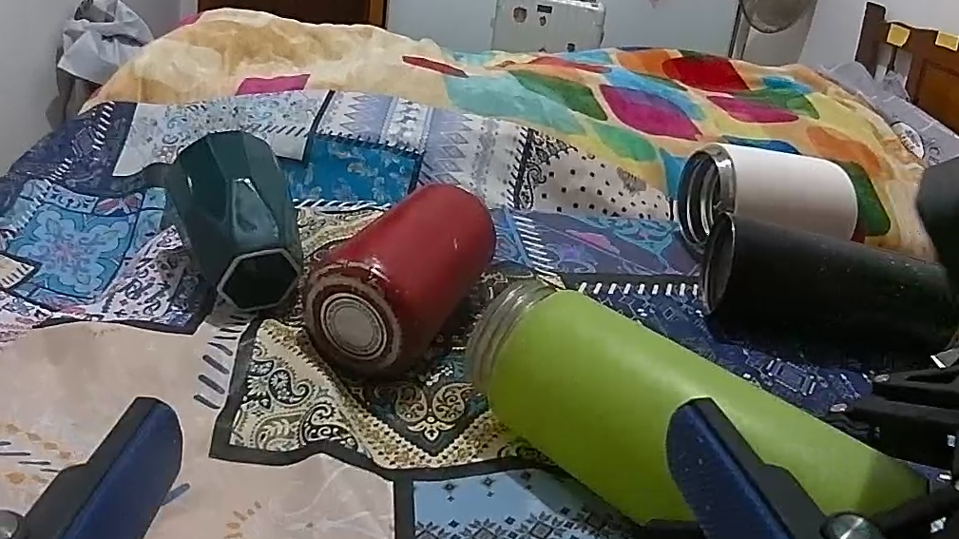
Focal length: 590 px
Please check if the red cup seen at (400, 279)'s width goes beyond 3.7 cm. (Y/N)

Y

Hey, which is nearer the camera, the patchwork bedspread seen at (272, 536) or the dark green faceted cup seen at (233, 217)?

The patchwork bedspread

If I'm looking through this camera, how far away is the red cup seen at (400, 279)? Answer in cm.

About 23.7 cm

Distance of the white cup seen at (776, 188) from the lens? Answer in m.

About 0.352 m

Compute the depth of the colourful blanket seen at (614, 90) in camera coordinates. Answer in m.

About 0.881 m

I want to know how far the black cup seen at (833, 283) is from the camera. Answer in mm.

About 273 mm

